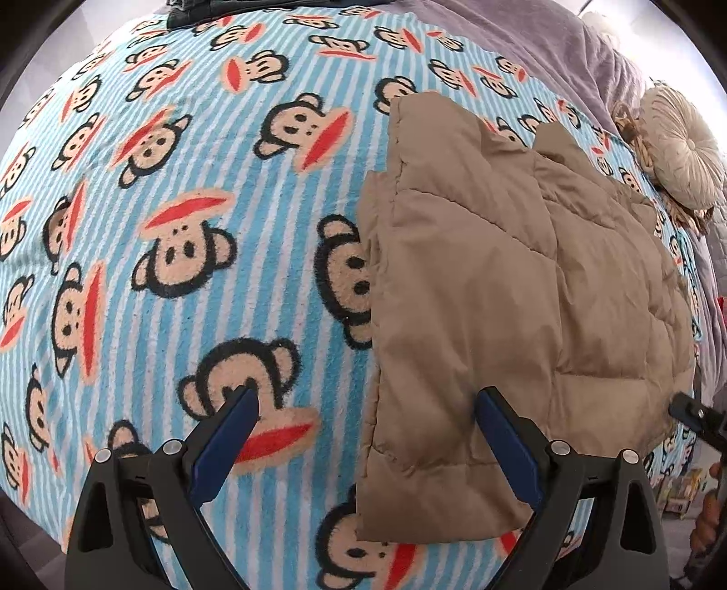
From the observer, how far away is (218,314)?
0.15 metres

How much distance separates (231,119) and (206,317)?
162mm

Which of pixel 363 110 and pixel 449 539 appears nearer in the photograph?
pixel 449 539

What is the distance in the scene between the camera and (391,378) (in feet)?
0.34

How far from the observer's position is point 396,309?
0.11 m

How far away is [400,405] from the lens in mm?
100

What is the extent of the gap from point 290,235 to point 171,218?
0.286ft

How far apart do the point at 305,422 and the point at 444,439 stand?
0.08 metres

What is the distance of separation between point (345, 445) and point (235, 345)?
0.09 metres

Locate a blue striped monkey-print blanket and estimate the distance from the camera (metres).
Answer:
(190, 190), 0.155 metres

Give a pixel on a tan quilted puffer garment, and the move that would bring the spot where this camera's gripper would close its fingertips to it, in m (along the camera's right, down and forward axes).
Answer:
[513, 309], offset (0.067, -0.035, -0.016)

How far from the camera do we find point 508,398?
0.11 m

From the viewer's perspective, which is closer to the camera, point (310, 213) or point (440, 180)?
point (440, 180)

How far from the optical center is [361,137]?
192 millimetres

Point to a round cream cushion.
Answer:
[685, 149]

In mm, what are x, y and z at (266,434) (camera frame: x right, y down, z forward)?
(-56, 70, 141)

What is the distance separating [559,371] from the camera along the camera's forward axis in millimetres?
126

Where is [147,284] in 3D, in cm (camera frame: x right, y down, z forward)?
(-13.7, -1.6, 13.8)

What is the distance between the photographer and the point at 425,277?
0.11m

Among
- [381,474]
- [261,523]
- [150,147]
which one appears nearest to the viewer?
[381,474]
